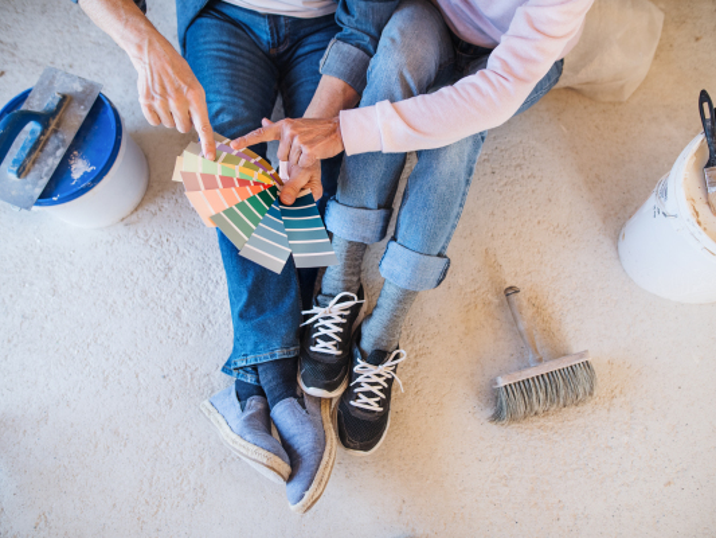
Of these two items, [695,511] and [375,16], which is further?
[695,511]

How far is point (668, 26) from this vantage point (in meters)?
1.14

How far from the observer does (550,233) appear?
102cm

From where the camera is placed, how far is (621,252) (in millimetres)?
993

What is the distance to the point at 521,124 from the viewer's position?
42.7 inches

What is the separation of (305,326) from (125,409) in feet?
1.35

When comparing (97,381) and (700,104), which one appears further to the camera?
(97,381)

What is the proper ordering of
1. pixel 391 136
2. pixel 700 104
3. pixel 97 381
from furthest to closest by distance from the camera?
pixel 97 381 → pixel 700 104 → pixel 391 136

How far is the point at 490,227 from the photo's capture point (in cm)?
103

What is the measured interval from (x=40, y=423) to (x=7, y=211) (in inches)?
18.6

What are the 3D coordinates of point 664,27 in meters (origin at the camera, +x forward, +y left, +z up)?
(1.14, -0.78, 0.61)

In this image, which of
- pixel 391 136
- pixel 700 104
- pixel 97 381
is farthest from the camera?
pixel 97 381

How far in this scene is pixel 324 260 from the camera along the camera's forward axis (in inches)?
26.4

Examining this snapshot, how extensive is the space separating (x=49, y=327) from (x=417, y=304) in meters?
0.78

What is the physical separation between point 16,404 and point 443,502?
880 mm

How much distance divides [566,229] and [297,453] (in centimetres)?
75

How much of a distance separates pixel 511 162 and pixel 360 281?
0.48 m

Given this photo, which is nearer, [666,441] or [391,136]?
[391,136]

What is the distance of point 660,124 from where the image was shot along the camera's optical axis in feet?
3.56

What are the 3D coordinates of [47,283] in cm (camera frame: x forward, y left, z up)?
(99, 67, -3)

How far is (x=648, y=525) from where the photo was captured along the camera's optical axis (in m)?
0.87

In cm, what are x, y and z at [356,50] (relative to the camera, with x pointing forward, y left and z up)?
(74, 0, 36)

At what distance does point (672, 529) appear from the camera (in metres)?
0.87
